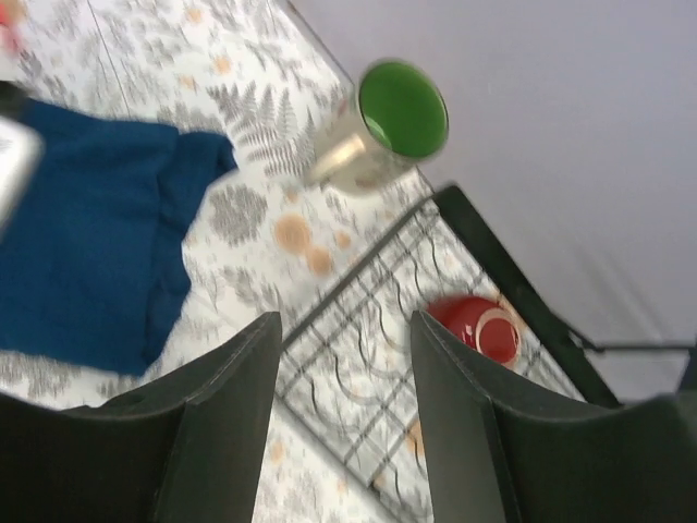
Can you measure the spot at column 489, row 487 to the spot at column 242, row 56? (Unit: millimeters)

491 millimeters

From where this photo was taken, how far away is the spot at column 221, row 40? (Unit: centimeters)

45.1 centimeters

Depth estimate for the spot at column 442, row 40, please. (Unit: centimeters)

42.4 centimeters

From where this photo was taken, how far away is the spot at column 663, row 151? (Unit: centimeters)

36.2 centimeters

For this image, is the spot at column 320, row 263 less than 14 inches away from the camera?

no

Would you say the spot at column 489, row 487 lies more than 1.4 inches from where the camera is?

yes

